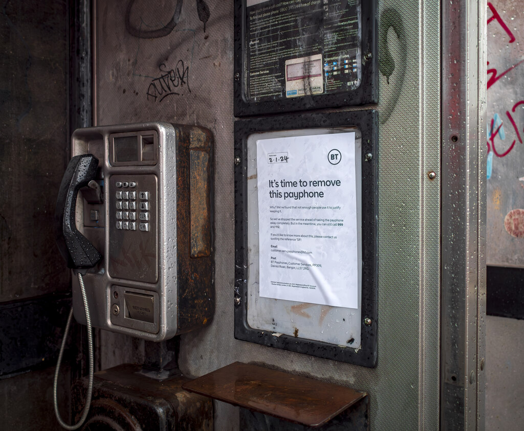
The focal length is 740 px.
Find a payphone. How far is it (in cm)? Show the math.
Location: (138, 229)
Edges: (84, 417), (134, 125)
Size in pixels = sqrt((134 - 84)^2 + (417 - 125)^2) = 296 px
Physical size: about 57.2 cm
Distance from the camera = focal length * physical size / size in pixels = 740 * 57.2 / 296 = 143.0 cm
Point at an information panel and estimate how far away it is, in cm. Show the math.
Location: (308, 234)
Edges: (302, 114), (312, 353)
Size in pixels = sqrt((312 - 302)^2 + (353 - 114)^2) = 239 px
Physical size: about 42.7 cm
Distance from the camera = focal length * physical size / size in pixels = 740 * 42.7 / 239 = 132.2 cm
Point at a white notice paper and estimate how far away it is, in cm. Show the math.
Location: (308, 219)
Edges: (304, 137), (311, 302)
Size in pixels = sqrt((311 - 304)^2 + (302 - 137)^2) = 165 px
Physical size: about 29.5 cm
Distance from the camera = focal length * physical size / size in pixels = 740 * 29.5 / 165 = 132.3 cm
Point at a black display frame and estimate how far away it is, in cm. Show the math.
Location: (368, 233)
Edges: (307, 114), (320, 357)
Size in pixels = sqrt((320 - 307)^2 + (357 - 114)^2) = 243 px
Physical size: about 42.5 cm
Distance from the camera = focal length * physical size / size in pixels = 740 * 42.5 / 243 = 129.4 cm
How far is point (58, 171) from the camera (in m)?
1.702
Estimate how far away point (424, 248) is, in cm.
121.5
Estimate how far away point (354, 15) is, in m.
1.248
